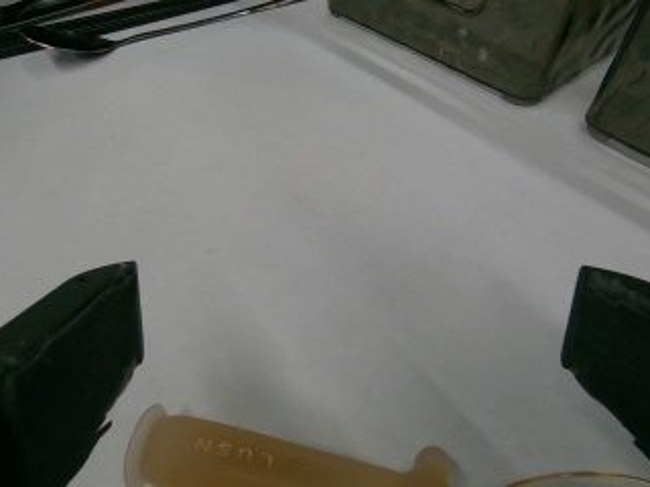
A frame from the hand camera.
### What depth would a depth sensor at the camera report for the point at 423,350?
13.4 centimeters

### i need the depth for the point at 594,159
17.9 centimeters

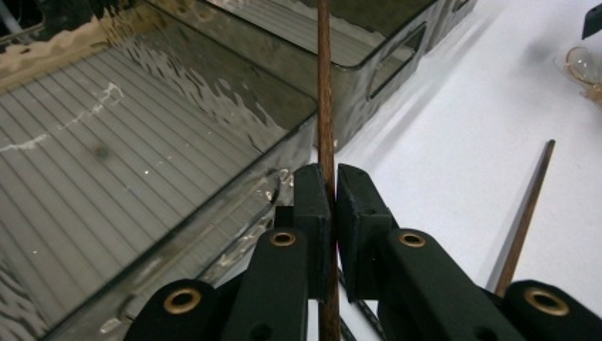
### What depth would a depth sensor at the camera report for the point at 291,137?
13.7 centimeters

### i need the depth for the point at 577,37
35.6 centimeters

